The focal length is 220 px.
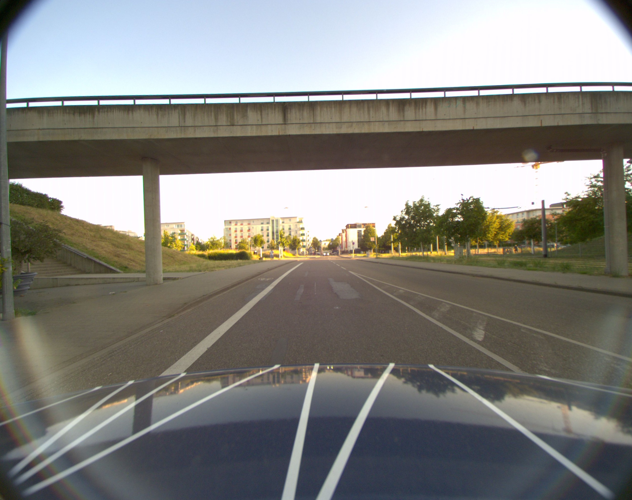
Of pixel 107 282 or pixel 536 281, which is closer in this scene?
pixel 536 281

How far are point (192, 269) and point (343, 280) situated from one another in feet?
41.0

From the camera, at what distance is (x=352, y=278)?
41.1 ft

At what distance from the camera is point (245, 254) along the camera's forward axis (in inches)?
1375

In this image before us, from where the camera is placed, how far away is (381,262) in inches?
1003

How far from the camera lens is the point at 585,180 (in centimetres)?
2248

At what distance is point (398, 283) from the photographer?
10483mm

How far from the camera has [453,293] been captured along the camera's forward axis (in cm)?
807

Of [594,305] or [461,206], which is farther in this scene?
[461,206]

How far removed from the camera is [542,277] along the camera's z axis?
1097 centimetres

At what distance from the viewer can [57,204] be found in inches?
799

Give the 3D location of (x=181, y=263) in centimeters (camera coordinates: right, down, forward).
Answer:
(-1453, 116, 2366)

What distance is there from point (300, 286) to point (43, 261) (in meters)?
10.4

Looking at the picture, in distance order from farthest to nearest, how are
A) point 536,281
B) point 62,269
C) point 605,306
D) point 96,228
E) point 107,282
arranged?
point 96,228
point 62,269
point 107,282
point 536,281
point 605,306

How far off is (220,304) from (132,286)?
21.8 feet

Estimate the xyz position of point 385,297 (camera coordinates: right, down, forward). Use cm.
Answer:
(233, 152, 758)

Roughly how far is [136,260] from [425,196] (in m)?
31.5

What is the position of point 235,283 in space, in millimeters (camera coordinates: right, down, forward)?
(-3916, 1463, 10669)

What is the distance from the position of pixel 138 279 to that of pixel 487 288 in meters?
16.3

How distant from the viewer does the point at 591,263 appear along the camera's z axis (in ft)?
57.8

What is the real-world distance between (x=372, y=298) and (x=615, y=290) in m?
8.53

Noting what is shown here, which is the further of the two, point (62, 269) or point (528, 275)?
point (62, 269)

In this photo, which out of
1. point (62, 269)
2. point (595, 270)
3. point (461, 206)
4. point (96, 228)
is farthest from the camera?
point (96, 228)
